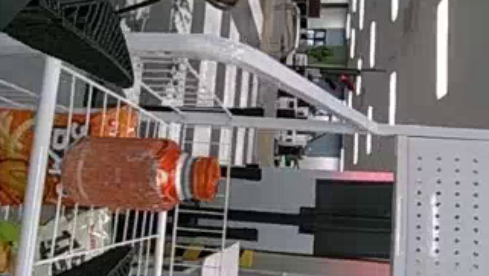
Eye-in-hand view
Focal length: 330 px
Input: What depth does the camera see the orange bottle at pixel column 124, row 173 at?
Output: Depth: 276mm.
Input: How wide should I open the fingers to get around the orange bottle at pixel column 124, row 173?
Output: About 61mm across.
